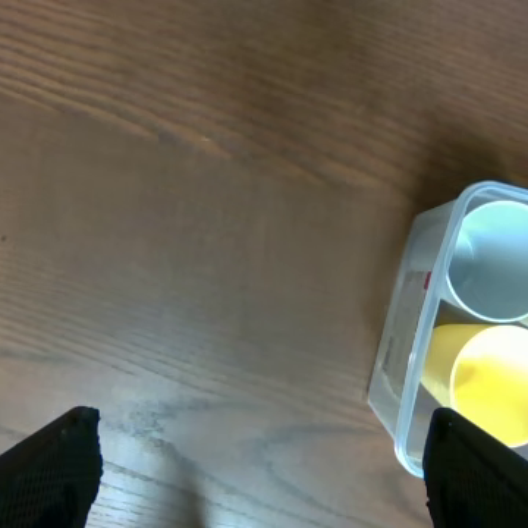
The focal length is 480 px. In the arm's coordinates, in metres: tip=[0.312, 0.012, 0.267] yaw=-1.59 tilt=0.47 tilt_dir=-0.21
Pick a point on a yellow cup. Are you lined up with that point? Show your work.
Yellow cup: at (492, 374)
Where the gripper would land: (219, 308)
Gap right in the image ≈ 0.186 m
Gap up in the image ≈ -0.039 m
Image right, in the arm's axes = (cos(yaw), sin(yaw)) = (cos(-1.59), sin(-1.59)) = (-0.019, -1.000)
Image up, in the arm's axes = (-sin(yaw), cos(yaw)) = (1.000, -0.019)
Move = gap right * image right + gap up * image up = 0.186 * (-0.019, -1.000) + (-0.039) * (1.000, -0.019) = (-0.043, -0.185) m
Target = tip + move = (0.312, 0.012) + (-0.043, -0.185) = (0.269, -0.173) m
Length of the move = sqrt((-0.043)^2 + (-0.185)^2) = 0.190 m
Lined up (within 0.02 m)? 0.190 >= 0.02, so no
